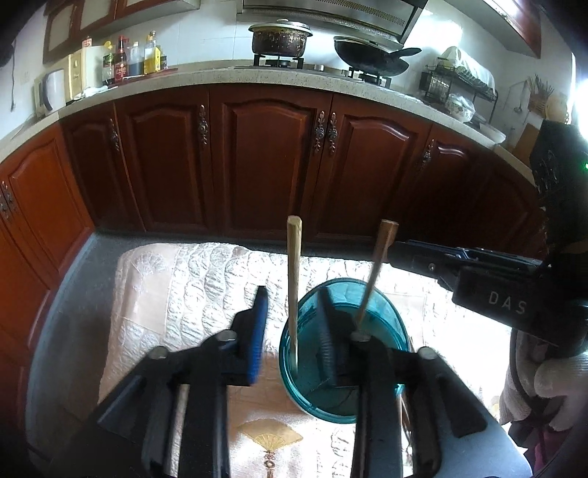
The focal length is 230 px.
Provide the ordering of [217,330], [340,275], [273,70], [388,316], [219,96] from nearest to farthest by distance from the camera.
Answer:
[388,316] < [217,330] < [340,275] < [273,70] < [219,96]

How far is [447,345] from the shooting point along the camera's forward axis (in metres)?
0.286

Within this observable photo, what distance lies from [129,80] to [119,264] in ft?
2.852

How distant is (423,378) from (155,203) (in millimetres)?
1061

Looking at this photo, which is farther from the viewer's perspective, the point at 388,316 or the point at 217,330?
the point at 217,330

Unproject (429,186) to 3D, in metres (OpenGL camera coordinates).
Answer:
(0.614, 0.242, -0.845)

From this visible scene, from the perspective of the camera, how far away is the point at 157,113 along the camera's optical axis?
603 mm

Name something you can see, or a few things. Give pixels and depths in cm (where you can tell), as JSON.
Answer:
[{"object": "pale wooden chopstick", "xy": [294, 272]}, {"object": "darker brown-handled utensil", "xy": [378, 265]}, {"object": "black wok", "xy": [371, 57], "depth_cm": 61.8}, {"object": "round teal plastic utensil holder", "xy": [334, 401], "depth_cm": 15.8}, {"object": "cream quilted cloth", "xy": [176, 287], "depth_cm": 27.7}, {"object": "speckled stone counter", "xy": [205, 79], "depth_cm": 53.9}]

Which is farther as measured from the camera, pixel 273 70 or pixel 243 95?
pixel 243 95

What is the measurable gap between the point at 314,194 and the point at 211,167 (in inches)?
16.23

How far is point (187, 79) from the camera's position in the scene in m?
0.530

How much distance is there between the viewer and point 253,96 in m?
0.608

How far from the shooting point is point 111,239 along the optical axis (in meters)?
0.991

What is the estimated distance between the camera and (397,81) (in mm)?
974

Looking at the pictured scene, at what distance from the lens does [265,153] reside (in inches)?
29.85

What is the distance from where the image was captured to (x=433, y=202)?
90.3 centimetres

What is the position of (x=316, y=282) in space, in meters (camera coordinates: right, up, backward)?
(0.036, -0.058, -0.310)

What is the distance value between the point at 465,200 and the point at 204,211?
1264 mm
